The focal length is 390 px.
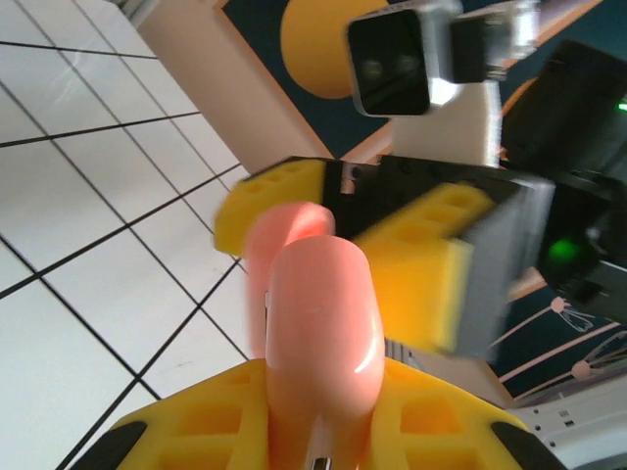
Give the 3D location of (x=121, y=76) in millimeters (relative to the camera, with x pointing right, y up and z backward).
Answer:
(-238, 201, -481)

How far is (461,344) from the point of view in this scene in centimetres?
11.5

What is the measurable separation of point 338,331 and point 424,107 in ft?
0.41

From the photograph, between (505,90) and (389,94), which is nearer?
(389,94)

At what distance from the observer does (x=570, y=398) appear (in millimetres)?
404

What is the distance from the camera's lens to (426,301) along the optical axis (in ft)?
0.35

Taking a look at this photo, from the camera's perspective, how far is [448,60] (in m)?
0.15

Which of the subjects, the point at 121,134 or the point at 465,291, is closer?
the point at 465,291

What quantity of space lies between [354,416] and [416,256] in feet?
0.17

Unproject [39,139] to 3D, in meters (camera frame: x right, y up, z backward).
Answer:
(-0.233, 0.084, -0.328)

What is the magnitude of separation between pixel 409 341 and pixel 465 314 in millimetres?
19

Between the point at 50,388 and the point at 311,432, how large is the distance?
24.1 cm

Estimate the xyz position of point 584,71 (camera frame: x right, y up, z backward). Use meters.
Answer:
(0.129, 0.078, -0.181)

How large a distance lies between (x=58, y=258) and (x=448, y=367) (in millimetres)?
712

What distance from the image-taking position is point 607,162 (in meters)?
0.19

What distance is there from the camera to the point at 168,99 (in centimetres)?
54.2

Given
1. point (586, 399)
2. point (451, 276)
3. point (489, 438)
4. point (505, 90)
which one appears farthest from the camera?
point (505, 90)

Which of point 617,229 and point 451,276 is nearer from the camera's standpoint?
point 451,276

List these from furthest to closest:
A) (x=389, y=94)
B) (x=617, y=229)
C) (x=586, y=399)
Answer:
(x=586, y=399), (x=617, y=229), (x=389, y=94)

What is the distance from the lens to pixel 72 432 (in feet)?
0.76

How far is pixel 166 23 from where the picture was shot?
64.1cm

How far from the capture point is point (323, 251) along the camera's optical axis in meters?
0.07

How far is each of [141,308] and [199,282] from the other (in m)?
0.08
